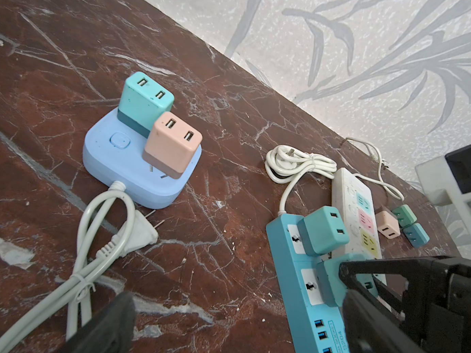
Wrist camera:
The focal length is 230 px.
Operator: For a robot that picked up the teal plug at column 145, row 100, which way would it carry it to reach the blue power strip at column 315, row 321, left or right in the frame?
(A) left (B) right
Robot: (B) right
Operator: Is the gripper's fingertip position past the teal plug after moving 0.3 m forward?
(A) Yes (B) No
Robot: (A) Yes
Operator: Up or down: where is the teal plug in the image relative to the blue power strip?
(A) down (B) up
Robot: (B) up
